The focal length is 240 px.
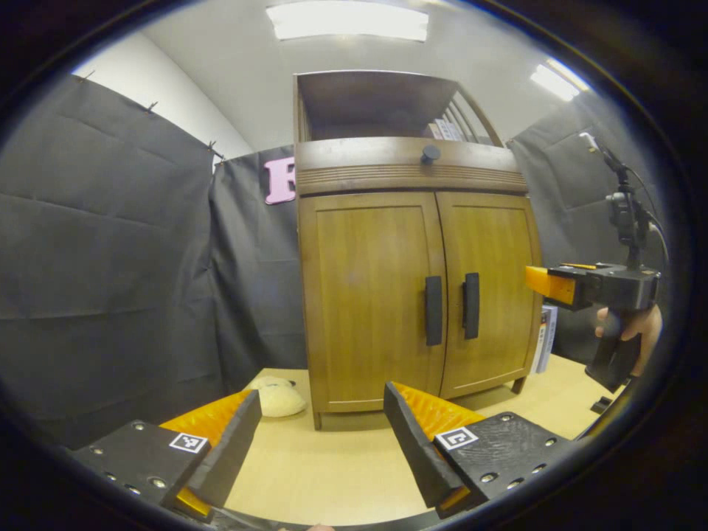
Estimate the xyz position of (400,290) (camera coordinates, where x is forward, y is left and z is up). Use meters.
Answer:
(0.318, -0.065, -0.038)

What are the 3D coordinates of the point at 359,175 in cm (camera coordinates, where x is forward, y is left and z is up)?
(32.1, -1.2, 14.8)

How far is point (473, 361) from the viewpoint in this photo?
1.006 feet

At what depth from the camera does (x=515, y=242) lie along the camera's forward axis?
0.329 metres

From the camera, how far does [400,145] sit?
0.333m

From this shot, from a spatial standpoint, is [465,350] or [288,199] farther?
[288,199]

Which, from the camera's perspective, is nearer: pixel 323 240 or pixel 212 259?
pixel 323 240

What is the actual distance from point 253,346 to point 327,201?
27.79 inches

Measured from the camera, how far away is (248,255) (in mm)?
801

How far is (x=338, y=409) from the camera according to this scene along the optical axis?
29.4cm

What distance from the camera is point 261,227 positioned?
822 millimetres

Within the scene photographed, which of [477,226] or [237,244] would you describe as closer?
[477,226]

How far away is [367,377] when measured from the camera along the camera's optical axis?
0.303 m

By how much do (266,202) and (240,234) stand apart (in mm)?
173

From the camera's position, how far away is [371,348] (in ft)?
1.009

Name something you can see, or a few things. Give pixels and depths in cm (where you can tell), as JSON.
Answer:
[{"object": "table", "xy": [321, 473]}, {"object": "cabinet", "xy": [417, 281], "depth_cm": 32.1}]

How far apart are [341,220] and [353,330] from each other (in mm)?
171

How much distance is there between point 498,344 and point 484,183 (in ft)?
0.968
